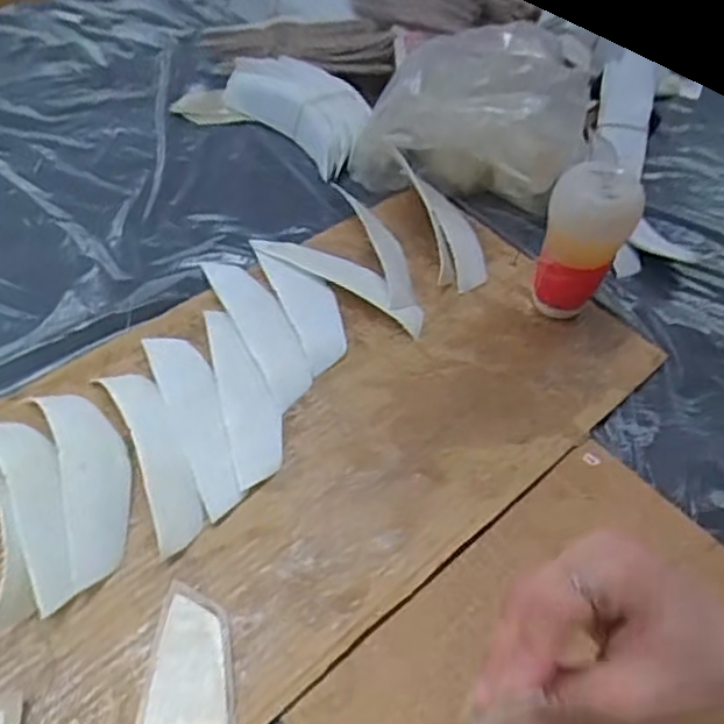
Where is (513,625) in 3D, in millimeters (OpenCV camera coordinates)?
(60, 104, 273)

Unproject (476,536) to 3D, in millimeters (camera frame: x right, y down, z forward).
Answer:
(74, 112, 444)

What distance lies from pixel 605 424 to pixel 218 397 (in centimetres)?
28.5

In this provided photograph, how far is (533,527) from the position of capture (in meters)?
0.454

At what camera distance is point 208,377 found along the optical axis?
0.501 meters

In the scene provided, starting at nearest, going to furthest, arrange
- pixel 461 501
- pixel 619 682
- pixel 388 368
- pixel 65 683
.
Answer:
pixel 619 682
pixel 65 683
pixel 461 501
pixel 388 368

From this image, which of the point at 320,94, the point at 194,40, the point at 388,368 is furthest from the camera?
the point at 194,40

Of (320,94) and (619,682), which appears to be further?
(320,94)

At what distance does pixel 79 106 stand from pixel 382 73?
34.4cm

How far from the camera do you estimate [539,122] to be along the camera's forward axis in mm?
567

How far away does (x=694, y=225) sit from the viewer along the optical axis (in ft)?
2.202

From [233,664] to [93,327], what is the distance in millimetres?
278

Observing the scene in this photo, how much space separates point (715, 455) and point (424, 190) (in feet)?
1.148

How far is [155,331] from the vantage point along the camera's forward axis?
534mm

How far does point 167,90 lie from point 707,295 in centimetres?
60.8

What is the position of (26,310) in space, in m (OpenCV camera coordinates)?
(-0.263, -0.041, 0.540)

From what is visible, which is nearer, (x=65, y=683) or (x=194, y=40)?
(x=65, y=683)

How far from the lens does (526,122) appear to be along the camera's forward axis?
56.6cm

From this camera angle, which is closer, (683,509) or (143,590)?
(143,590)

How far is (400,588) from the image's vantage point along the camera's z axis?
419mm

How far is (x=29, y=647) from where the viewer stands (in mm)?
388

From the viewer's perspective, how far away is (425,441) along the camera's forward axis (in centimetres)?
48.6

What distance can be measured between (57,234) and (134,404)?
22.4cm
